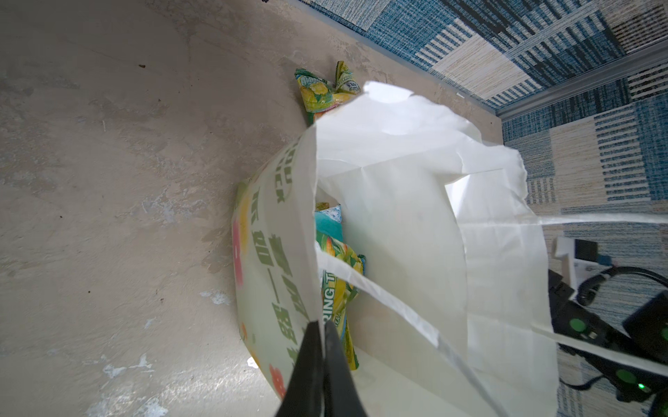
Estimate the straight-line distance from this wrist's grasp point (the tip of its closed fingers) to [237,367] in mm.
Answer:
272

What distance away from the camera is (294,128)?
37.8 centimetres

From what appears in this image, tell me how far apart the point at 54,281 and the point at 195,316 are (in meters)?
0.135

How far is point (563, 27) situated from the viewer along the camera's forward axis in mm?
486

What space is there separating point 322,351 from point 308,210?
0.045 meters

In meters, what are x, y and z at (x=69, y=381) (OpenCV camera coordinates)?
(-0.245, 0.165, 0.227)

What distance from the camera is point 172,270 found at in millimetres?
277

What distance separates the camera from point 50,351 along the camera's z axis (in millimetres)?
223

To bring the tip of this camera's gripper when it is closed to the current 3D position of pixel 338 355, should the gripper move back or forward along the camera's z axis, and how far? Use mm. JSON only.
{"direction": "back", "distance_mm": 21}

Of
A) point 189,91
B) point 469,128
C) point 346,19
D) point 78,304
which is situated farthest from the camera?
point 346,19

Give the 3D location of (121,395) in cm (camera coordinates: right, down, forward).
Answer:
(-20.8, 19.0, 24.3)

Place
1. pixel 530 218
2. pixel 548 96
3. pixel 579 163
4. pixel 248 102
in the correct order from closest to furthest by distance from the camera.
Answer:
pixel 530 218
pixel 248 102
pixel 579 163
pixel 548 96

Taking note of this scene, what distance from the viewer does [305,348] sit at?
77 mm

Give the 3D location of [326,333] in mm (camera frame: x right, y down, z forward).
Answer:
(2, 44, 83)

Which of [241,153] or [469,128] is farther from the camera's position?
[241,153]

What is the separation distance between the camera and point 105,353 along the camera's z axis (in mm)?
242

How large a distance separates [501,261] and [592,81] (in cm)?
72.8

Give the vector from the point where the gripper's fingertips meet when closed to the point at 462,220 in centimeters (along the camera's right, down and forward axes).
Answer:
(13.9, -3.4, 13.4)

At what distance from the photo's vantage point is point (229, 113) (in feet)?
1.088

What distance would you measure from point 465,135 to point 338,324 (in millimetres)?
210

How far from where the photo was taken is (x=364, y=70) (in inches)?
18.54

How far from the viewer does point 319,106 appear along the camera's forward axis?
0.367 metres

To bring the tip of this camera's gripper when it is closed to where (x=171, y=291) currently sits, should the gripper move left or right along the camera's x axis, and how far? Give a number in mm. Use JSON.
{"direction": "left", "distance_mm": 175}

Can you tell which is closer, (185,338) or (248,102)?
(185,338)

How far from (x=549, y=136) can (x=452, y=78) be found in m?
0.331

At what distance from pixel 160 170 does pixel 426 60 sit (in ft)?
2.006

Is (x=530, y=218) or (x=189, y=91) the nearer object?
(x=530, y=218)
